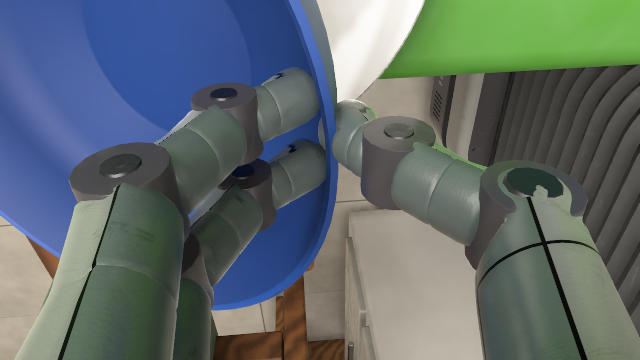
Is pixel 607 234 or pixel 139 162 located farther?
pixel 607 234

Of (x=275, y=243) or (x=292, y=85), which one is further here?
(x=275, y=243)

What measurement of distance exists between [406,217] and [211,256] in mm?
1292

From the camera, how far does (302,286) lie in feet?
2.370

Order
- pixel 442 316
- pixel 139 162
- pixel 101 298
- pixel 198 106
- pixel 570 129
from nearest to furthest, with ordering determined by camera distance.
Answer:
pixel 101 298 → pixel 139 162 → pixel 198 106 → pixel 570 129 → pixel 442 316

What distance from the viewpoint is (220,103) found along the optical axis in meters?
0.097

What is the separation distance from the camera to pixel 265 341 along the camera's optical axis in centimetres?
64.6

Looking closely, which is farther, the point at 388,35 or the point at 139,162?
the point at 388,35

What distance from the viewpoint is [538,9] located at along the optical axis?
0.245 metres

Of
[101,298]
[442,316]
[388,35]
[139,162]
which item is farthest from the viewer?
[442,316]

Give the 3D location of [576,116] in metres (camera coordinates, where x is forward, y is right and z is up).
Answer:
(0.666, 0.411, 0.102)

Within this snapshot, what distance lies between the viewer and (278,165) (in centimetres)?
11.9

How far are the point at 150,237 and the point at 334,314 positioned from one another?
1738 mm

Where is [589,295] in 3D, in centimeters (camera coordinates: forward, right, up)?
(6.1, 3.9, -1.7)

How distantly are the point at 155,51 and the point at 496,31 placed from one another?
7.67 inches

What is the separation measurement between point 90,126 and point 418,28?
0.651 ft

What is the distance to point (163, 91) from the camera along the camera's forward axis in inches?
8.50

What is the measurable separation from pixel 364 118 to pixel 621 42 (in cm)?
24.2

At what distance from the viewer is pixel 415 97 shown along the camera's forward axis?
45.58 inches

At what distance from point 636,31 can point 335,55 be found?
0.190 m

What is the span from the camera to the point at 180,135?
0.279 ft

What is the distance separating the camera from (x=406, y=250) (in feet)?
4.032

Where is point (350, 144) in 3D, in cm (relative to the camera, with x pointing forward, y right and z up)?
(11.1, 0.8, 0.9)
